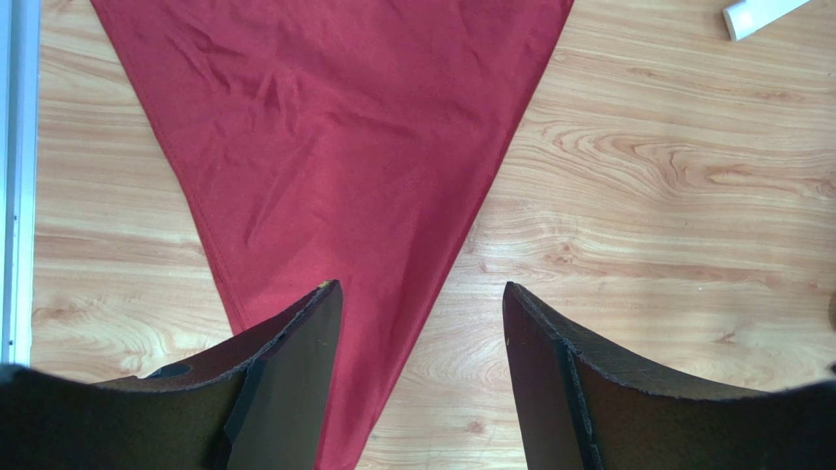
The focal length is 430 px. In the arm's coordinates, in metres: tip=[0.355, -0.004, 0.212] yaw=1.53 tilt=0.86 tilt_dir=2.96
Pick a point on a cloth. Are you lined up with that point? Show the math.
Cloth: at (335, 108)
Going straight down, the gripper lands at: (382, 256)
Error right in the image ≈ -0.039 m
Error up in the image ≈ 0.117 m
Image right, in the arm's axes = (cos(yaw), sin(yaw)) = (cos(1.53), sin(1.53)) = (0.041, 0.999)
Image up, in the arm's axes = (-sin(yaw), cos(yaw)) = (-0.999, 0.041)
Move = error right × image right + error up × image up = -0.039 × (0.041, 0.999) + 0.117 × (-0.999, 0.041) = (-0.118, -0.034) m
Target = tip + move = (0.355, -0.004) + (-0.118, -0.034) = (0.237, -0.038) m
Length of the move = √((-0.118)² + (-0.034)²) = 0.123 m
Lined up (within 0.02 m)? 0.123 ≥ 0.02, so no
